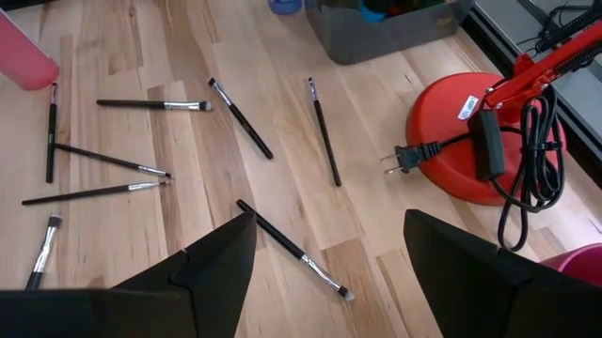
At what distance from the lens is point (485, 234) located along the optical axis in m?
0.277

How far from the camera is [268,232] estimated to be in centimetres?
28.0

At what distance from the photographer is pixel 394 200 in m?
0.294

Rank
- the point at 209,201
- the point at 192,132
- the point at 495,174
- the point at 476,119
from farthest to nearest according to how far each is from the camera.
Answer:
the point at 192,132, the point at 209,201, the point at 476,119, the point at 495,174

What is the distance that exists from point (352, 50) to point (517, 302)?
1.114 feet

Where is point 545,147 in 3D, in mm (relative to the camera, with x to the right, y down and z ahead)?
(197, -18, 250)

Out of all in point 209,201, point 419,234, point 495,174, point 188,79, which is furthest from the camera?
point 188,79

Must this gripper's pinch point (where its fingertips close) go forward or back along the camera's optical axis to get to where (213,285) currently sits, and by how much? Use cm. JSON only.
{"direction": "back", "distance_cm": 4.2}

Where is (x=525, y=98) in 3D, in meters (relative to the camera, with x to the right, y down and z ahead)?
(0.184, -0.060, 0.255)

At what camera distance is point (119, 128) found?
13.46 inches

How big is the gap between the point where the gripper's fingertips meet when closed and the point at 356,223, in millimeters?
182

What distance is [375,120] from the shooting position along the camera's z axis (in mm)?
337

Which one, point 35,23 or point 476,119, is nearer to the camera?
point 476,119

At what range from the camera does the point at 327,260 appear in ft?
0.888

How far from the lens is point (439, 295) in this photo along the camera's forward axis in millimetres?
84

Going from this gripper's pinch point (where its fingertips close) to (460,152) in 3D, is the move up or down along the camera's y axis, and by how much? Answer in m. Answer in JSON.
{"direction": "up", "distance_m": 0.034}

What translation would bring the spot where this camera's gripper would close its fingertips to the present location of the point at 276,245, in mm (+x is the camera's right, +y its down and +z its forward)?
(-39, 51, 169)

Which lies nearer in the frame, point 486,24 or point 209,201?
point 209,201

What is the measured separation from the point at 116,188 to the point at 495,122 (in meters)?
0.360

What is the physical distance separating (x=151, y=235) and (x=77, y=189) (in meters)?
0.101

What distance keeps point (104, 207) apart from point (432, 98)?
349 mm

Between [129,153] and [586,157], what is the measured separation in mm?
468

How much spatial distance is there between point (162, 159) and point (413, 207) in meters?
0.262

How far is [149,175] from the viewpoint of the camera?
313 millimetres

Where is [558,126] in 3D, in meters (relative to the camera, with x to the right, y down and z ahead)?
(0.219, -0.038, 0.263)

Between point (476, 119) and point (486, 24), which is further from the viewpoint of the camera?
point (486, 24)

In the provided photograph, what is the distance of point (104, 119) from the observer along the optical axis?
0.348m
